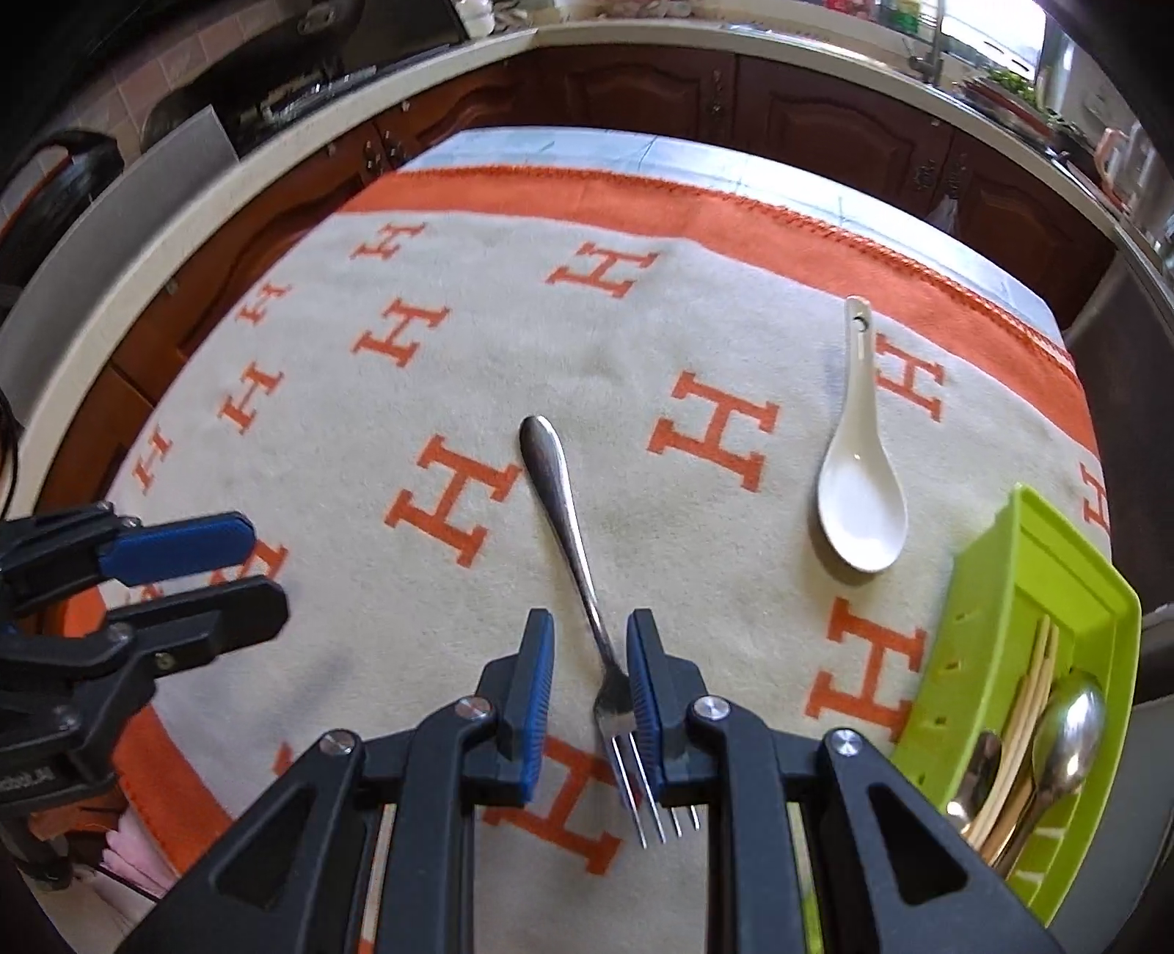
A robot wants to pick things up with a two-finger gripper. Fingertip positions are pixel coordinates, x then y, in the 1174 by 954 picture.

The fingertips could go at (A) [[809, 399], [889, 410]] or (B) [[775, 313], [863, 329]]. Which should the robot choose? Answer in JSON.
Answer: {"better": "A", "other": "off_balance"}

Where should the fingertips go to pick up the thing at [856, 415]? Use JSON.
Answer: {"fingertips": [[797, 430], [896, 442]]}

